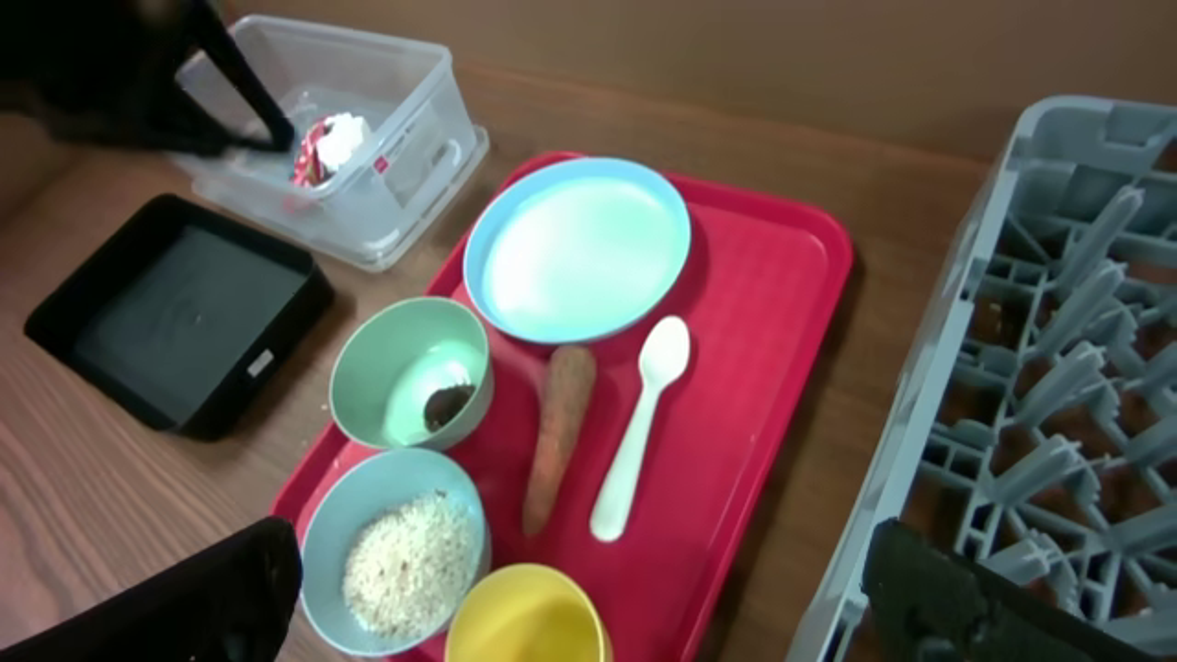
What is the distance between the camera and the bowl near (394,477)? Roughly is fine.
15 in.
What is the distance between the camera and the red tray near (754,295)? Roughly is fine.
17 in.
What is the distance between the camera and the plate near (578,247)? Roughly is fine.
20 in.
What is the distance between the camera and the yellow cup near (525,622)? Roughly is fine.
12 in.
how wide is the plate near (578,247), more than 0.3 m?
No.
